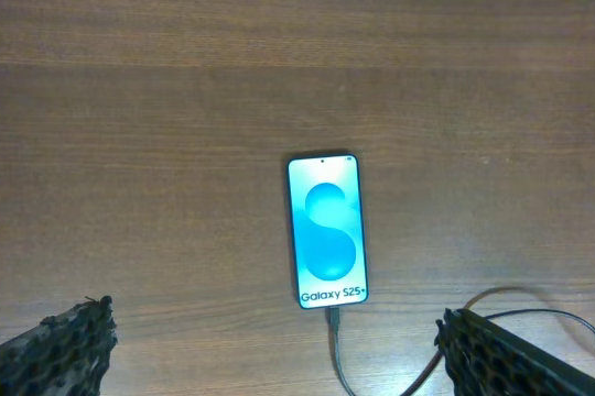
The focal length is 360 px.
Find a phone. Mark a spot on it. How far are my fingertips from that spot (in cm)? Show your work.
Where the fingertips would meet: pixel (280, 325), depth ≈ 9.5 cm
Phone: pixel (323, 176), depth ≈ 37.3 cm
Forward = object depth − fingertip depth = 37.3 − 9.5 = 27.8 cm
Right of the fingertips ≈ 4.2 cm
Down from the fingertips ≈ -5.7 cm
Distance = √(forward² + right² + down²) = √(27.8² + 4.2² + (-5.7)²) = 28.7 cm
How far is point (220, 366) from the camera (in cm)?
37.5
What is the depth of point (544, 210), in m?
0.418
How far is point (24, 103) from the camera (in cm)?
34.7
